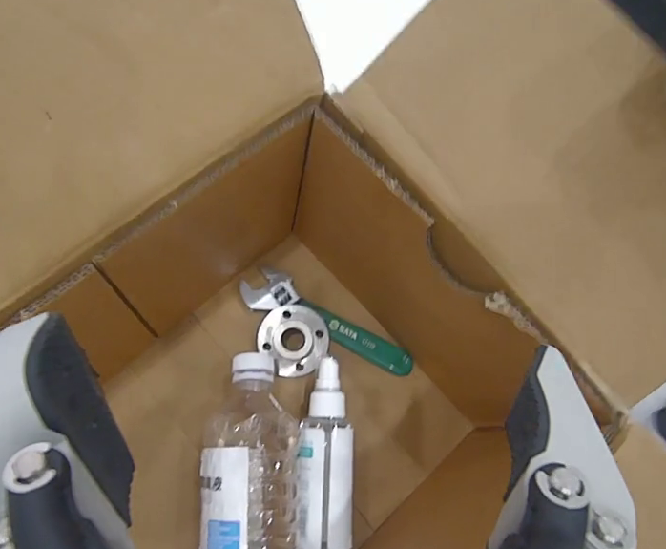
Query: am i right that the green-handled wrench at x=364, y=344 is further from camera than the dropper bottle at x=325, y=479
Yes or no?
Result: Yes.
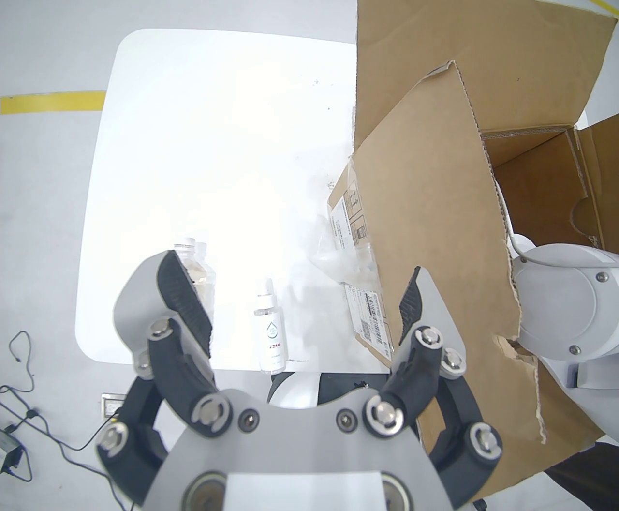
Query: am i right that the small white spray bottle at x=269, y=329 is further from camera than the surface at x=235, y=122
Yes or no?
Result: No.
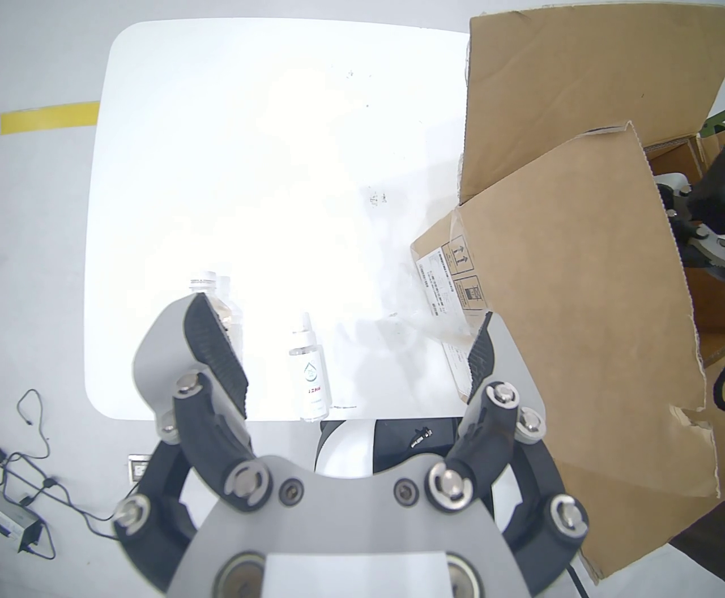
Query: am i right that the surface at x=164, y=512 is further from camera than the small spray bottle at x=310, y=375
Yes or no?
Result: No.
